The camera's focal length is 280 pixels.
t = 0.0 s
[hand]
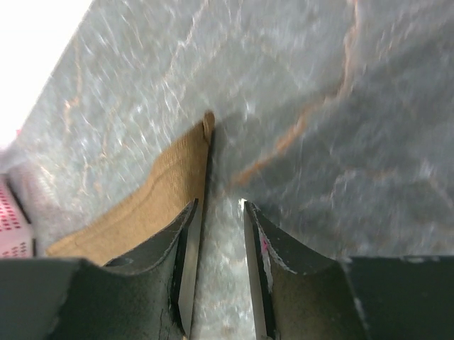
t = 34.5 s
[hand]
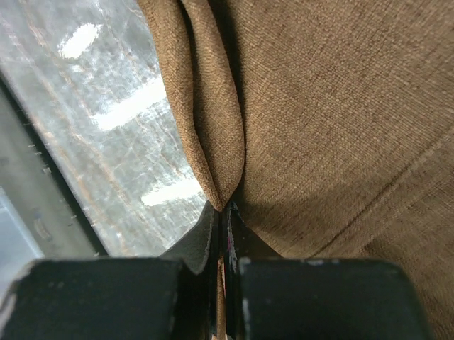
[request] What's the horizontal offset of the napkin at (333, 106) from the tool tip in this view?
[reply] 1.7 in to the right
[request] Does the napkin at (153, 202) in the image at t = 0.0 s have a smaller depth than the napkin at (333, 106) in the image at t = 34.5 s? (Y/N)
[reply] N
